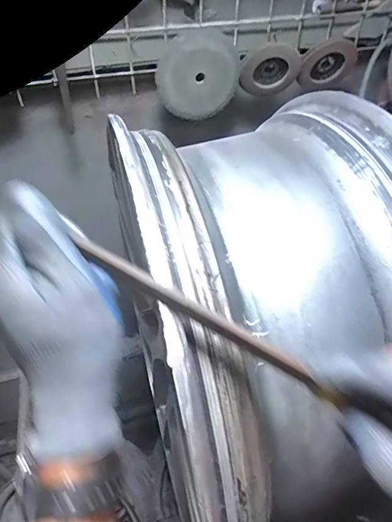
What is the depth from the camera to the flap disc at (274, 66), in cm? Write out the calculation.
Opposite edges: (240, 69), (300, 69)
True size across the line of sight ~ 9.4 cm
Apparent size = 300 - 240 = 60 px
Focal length ~ 390 px
Depth = focal length * true size / apparent size = 390 * 9.4 / 60 = 61.1 cm
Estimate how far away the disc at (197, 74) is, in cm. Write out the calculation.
Opposite edges: (197, 29), (197, 120)
True size across the line of sight ~ 13.8 cm
Apparent size = 120 - 29 = 91 px
Depth = focal length * true size / apparent size = 390 * 13.8 / 91 = 59.1 cm
